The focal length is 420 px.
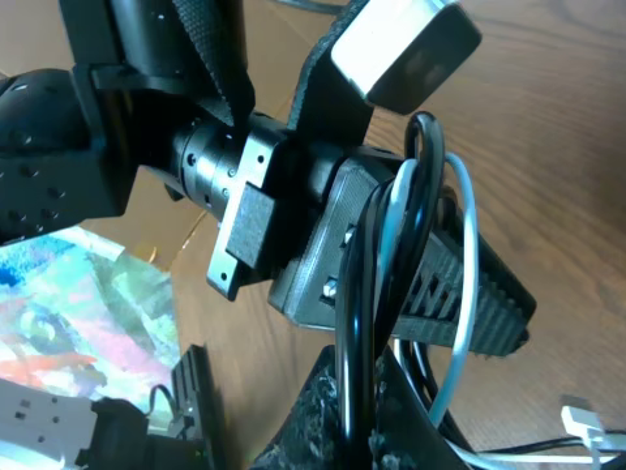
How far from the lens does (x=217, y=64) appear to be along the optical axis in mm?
168

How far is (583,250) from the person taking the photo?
0.293 metres

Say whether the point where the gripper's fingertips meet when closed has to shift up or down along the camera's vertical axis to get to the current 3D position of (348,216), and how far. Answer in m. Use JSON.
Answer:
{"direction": "up", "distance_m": 0.041}

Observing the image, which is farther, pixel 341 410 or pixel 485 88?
pixel 485 88

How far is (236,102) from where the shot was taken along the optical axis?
176mm

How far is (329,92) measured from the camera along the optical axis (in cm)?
15.6

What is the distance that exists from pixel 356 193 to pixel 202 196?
0.075m

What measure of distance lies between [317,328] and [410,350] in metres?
0.034

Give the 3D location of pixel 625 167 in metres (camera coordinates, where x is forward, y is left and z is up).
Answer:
(0.295, -0.233, 0.050)

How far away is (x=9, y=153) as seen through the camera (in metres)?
0.174

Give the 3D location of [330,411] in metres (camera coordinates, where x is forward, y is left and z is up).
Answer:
(0.071, -0.003, -0.030)

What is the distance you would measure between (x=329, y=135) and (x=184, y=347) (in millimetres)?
651

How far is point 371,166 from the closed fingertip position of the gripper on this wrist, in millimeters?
74

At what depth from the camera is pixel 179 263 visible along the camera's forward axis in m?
0.960

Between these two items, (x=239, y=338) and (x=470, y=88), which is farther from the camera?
(x=239, y=338)

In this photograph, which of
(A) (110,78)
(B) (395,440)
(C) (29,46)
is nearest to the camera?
(B) (395,440)

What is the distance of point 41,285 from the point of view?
3.071 feet

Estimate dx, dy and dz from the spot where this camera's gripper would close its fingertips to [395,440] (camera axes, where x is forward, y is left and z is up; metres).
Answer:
(-0.032, -0.005, 0.004)

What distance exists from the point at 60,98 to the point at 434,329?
177 mm

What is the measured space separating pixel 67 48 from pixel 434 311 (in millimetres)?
799

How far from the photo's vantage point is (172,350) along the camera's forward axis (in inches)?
43.81

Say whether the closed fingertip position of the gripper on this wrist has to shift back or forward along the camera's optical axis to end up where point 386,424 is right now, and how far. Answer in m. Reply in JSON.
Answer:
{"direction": "back", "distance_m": 0.029}

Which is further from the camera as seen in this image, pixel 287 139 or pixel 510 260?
pixel 510 260

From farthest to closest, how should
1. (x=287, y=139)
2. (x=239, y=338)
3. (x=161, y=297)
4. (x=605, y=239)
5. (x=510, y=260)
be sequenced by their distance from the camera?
1. (x=161, y=297)
2. (x=239, y=338)
3. (x=510, y=260)
4. (x=605, y=239)
5. (x=287, y=139)

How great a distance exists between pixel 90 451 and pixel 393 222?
0.442 metres

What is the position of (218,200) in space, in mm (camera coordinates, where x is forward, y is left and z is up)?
(176, 38, 14)

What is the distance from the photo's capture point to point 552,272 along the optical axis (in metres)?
0.304
